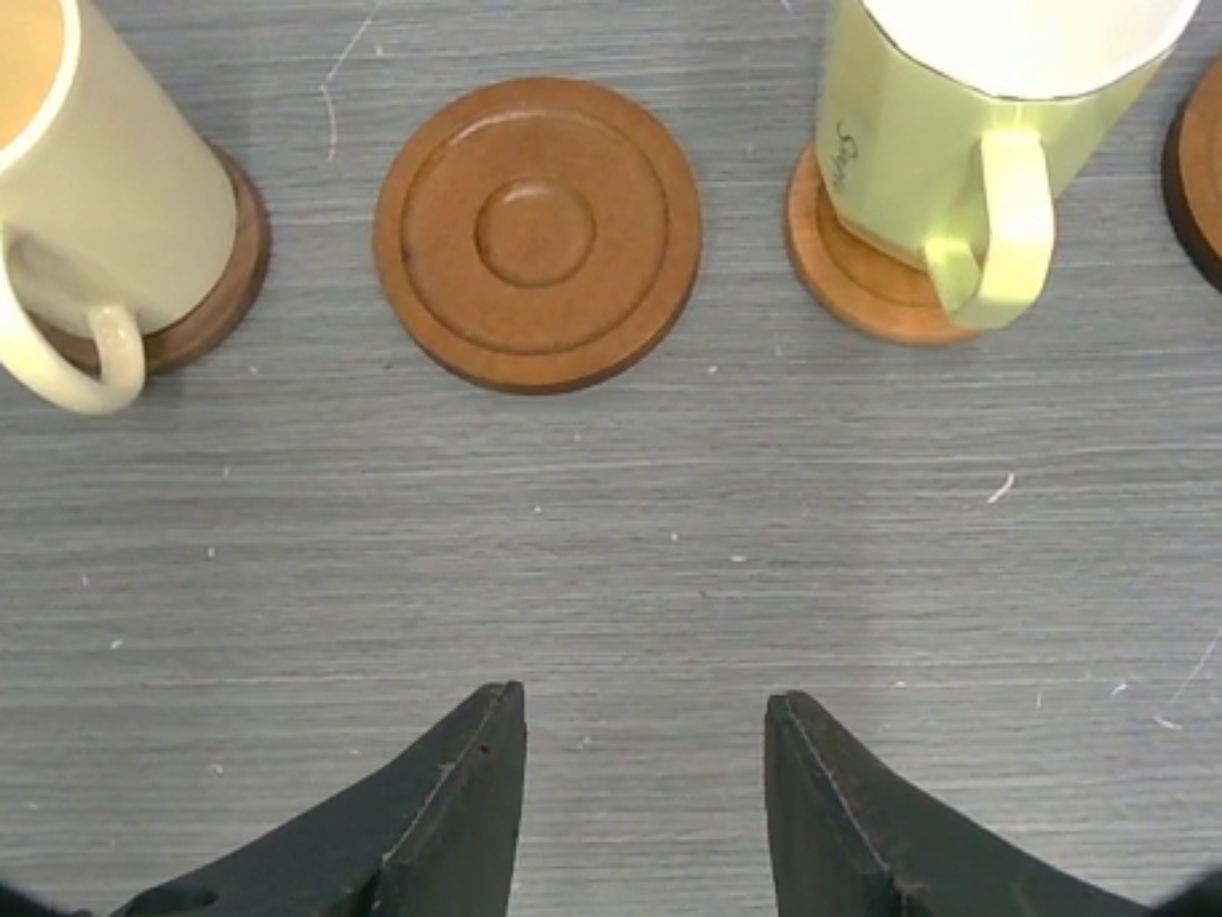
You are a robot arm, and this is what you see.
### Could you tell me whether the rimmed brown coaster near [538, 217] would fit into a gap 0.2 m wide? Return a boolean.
True

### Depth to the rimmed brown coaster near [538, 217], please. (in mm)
Close to 352 mm.

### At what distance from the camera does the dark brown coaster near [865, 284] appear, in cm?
34.4 cm or so.

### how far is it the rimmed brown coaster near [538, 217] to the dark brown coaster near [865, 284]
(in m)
0.111 m

